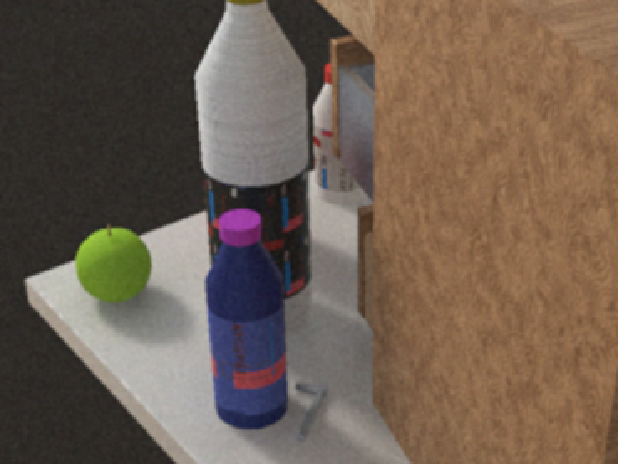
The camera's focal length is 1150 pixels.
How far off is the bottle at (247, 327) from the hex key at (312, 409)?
10.5 cm.
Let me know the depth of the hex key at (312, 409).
90.9 cm.
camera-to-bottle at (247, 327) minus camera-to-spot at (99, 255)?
-16.7 cm.
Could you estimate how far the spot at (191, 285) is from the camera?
107.2 cm.
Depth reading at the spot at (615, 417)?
56.8 cm.
